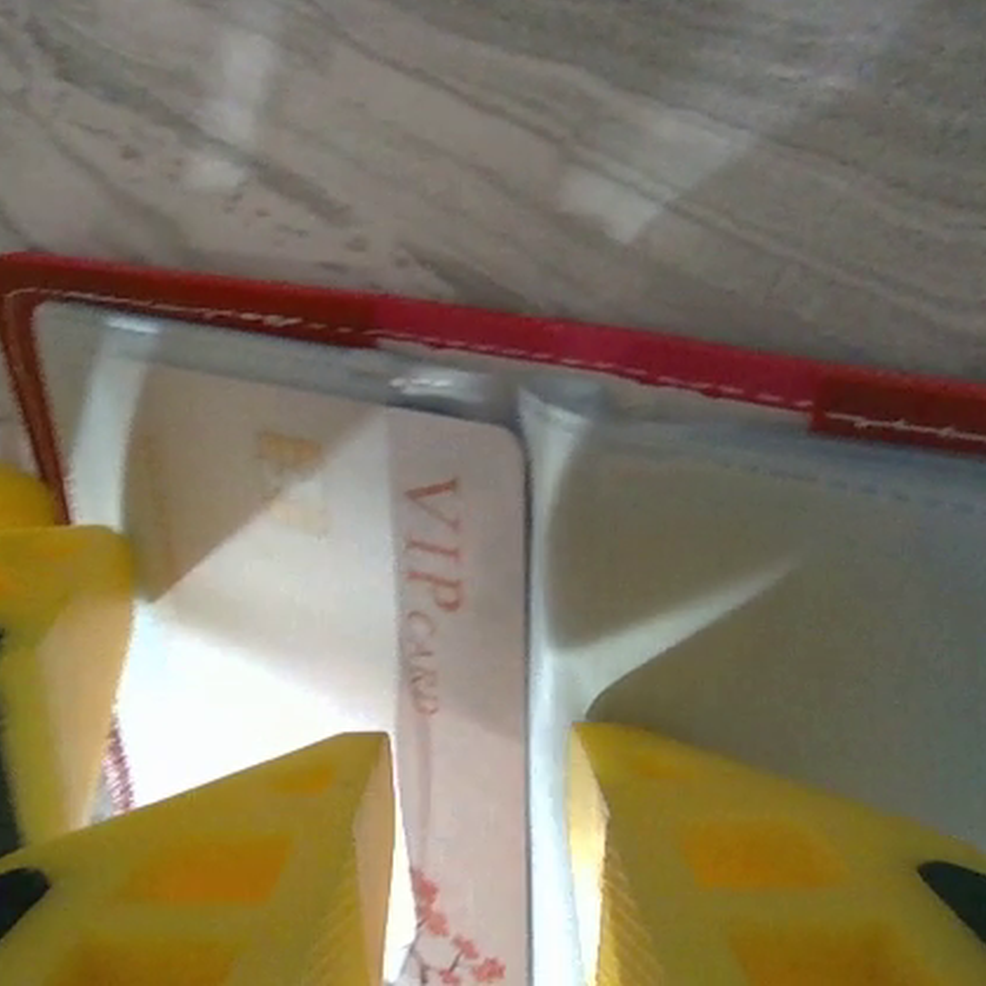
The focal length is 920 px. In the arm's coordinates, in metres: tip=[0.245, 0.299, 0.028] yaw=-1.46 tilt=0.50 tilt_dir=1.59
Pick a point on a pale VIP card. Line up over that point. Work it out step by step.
Pale VIP card: at (330, 544)
Where the gripper would land: (510, 729)
Gap right in the picture ≈ -0.022 m
Gap up in the picture ≈ 0.018 m
Picture right, in the arm's axes = (cos(yaw), sin(yaw)) = (cos(-1.46), sin(-1.46)) = (0.111, -0.994)
Picture up, in the arm's axes = (-sin(yaw), cos(yaw)) = (0.994, 0.111)
Move = gap right × picture right + gap up × picture up = -0.022 × (0.111, -0.994) + 0.018 × (0.994, 0.111) = (0.015, 0.024) m
New position = tip + move = (0.245, 0.299) + (0.015, 0.024) = (0.260, 0.323) m
Length of the move = √(0.015² + 0.024²) = 0.028 m
Lined up to begin with (within 0.02 m)? 0.028 ≥ 0.02, so no
